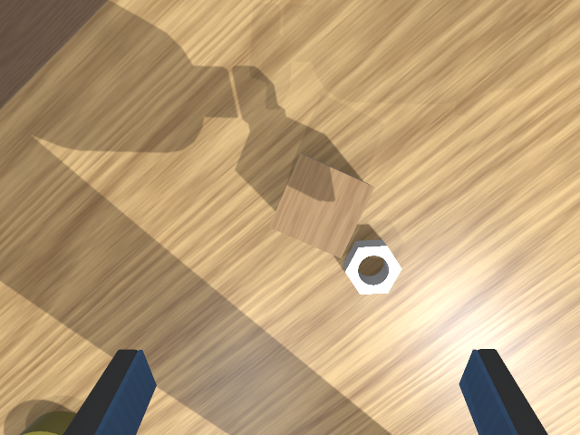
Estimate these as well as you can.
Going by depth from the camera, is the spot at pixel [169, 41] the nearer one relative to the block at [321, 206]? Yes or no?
No
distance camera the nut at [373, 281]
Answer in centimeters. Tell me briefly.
Roughly 22.0 cm.
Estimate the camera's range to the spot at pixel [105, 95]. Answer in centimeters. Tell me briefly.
Around 22.4 cm.
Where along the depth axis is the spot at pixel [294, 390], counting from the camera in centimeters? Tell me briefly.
Looks like 25.1 cm.
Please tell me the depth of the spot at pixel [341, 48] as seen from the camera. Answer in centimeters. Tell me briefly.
20.6 cm from the camera.
